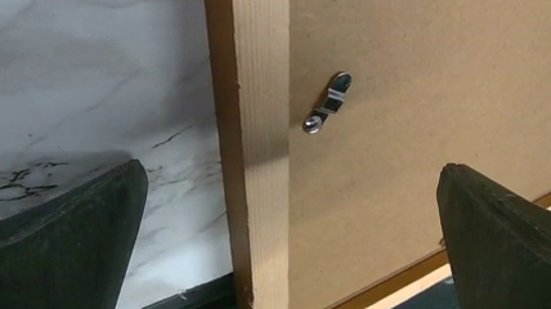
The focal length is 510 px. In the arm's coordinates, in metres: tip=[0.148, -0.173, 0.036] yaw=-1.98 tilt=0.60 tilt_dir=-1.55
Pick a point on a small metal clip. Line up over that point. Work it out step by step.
Small metal clip: at (332, 101)
Where the gripper would land: (281, 161)
Offset right in the picture ≈ 0.023 m
Offset up in the picture ≈ 0.011 m
Picture right, in the arm's axes = (cos(yaw), sin(yaw)) = (cos(-1.98), sin(-1.98)) = (-0.398, -0.917)
Picture up, in the arm's axes = (-sin(yaw), cos(yaw)) = (0.917, -0.398)
Move = offset right × picture right + offset up × picture up = 0.023 × (-0.398, -0.917) + 0.011 × (0.917, -0.398) = (0.001, -0.025) m
Goal = tip + move = (0.148, -0.173) + (0.001, -0.025) = (0.149, -0.198) m
Length of the move = √(0.001² + (-0.025)²) = 0.025 m
Lined up to begin with (within 0.02 m)? 0.025 ≥ 0.02, so no
